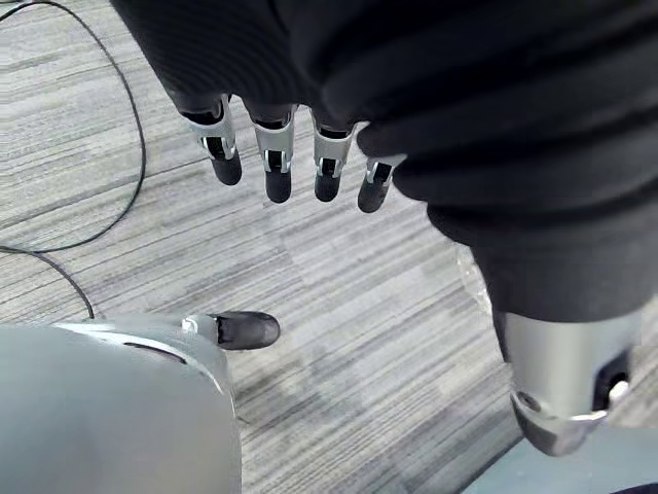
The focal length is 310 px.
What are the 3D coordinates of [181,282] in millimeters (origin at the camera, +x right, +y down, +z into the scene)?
(-273, 44, 543)

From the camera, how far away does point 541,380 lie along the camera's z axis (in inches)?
3.34

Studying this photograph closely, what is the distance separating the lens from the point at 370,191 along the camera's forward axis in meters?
0.171

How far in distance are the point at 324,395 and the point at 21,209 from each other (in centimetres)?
59.7

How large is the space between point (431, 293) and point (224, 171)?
0.560 meters

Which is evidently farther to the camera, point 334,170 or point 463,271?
point 463,271

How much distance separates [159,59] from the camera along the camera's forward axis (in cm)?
7.4

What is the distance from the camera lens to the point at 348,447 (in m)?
0.549

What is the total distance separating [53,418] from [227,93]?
0.354 ft

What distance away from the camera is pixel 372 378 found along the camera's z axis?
0.584 metres

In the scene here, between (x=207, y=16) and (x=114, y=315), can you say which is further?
(x=114, y=315)

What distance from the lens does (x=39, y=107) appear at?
0.546 meters

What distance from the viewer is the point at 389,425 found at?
573mm

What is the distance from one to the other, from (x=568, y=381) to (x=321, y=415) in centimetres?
53.8

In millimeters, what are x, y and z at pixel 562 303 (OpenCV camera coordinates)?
(47, 9, 65)

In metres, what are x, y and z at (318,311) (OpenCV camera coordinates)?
(-0.037, 0.102, 0.588)

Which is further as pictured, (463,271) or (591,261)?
(463,271)

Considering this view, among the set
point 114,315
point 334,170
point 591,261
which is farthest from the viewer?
point 114,315

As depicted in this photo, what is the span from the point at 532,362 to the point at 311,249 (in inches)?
21.29

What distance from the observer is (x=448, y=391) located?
0.611m

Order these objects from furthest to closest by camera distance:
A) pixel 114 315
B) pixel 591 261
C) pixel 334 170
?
pixel 114 315 → pixel 334 170 → pixel 591 261

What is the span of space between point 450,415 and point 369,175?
598 mm

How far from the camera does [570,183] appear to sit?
1.61 inches
